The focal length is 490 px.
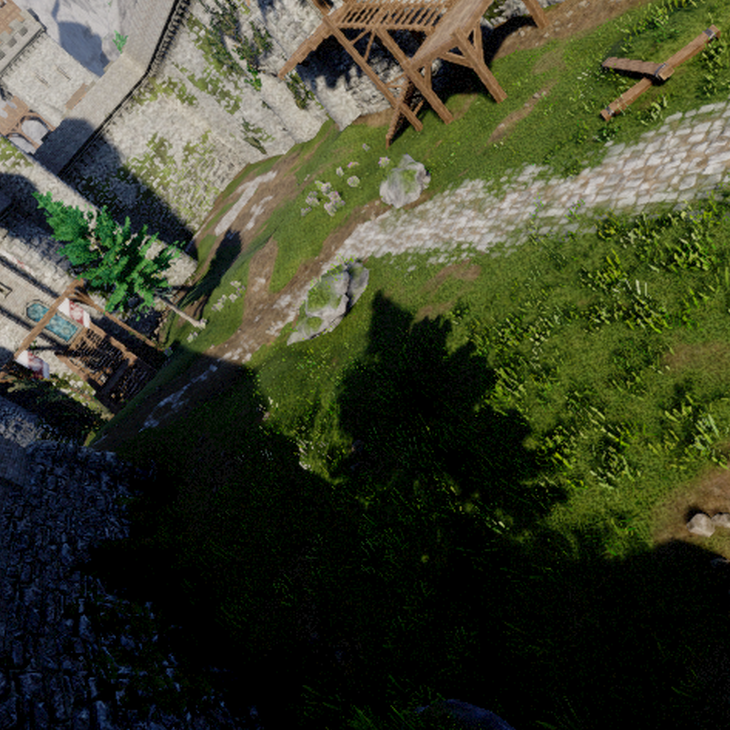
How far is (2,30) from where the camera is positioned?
64.6m

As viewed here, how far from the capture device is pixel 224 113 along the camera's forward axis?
45.7m

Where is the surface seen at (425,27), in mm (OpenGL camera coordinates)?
(2504, 14507, -20527)

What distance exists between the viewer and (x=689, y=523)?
7.77 metres

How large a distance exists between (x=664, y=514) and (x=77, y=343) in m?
36.5

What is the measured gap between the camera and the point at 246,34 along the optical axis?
111 feet

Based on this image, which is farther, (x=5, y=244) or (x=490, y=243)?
(x=5, y=244)

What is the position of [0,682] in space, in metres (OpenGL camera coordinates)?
(-5.35, -4.63, -7.05)

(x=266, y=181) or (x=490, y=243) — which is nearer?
(x=490, y=243)

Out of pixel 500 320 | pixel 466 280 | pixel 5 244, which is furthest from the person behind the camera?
pixel 5 244

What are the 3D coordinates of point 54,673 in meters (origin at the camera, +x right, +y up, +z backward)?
(-5.00, -4.92, -7.81)

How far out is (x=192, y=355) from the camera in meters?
25.9

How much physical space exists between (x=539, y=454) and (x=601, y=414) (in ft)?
4.29

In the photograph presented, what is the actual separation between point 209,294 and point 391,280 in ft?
64.2

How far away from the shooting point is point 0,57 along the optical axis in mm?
64324

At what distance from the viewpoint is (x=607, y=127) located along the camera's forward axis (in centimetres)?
1441

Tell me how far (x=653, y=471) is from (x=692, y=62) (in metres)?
11.5

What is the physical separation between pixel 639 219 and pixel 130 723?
13.8 meters

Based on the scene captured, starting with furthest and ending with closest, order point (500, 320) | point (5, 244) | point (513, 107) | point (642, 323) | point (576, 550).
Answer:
point (5, 244) → point (513, 107) → point (500, 320) → point (642, 323) → point (576, 550)

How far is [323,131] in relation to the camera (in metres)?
37.8

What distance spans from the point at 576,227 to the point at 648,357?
15.4 feet

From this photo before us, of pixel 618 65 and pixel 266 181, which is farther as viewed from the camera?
pixel 266 181

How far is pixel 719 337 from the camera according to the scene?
29.6 ft
